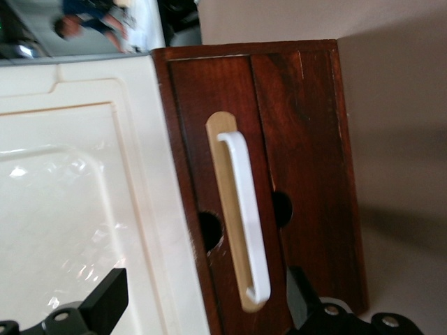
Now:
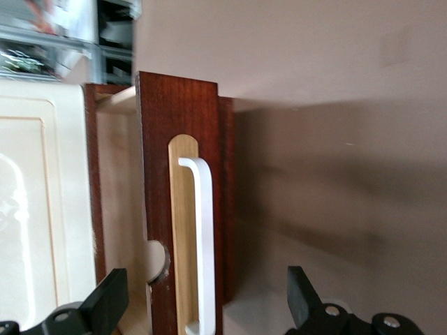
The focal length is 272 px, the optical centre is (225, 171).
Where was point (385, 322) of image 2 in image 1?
on the gripper
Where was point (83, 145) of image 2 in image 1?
[162, 128]
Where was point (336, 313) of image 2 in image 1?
on the gripper
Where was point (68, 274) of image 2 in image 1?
[168, 287]
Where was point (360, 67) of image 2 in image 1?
out of view
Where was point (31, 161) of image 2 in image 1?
[109, 155]
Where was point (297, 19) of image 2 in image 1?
out of view
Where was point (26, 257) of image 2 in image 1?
hidden
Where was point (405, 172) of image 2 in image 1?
out of view
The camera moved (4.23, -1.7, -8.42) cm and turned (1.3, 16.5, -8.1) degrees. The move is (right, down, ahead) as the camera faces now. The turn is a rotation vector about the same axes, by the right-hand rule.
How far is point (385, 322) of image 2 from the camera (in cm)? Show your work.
In image 1: it moves with the camera, so can't triangulate
Depth by eye ≈ 9.5 cm
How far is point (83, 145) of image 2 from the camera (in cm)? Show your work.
In image 1: (162, 128)
Lens distortion: small
Without the rotation = (162, 128) rotated by (-1.3, -16.5, 8.1) degrees = (79, 114)
Shift in y = 114 − 145 = -31 px
Pixels from centre = 114 − 171 = -57 px
Depth = (focal length × move down − pixels from centre × move ahead) / shift = (272 × (-1.7) − (-57) × (-8.42)) / (-31) = (-462.4 − 479.94) / (-31) = -942.34 / (-31) = 30.4 cm
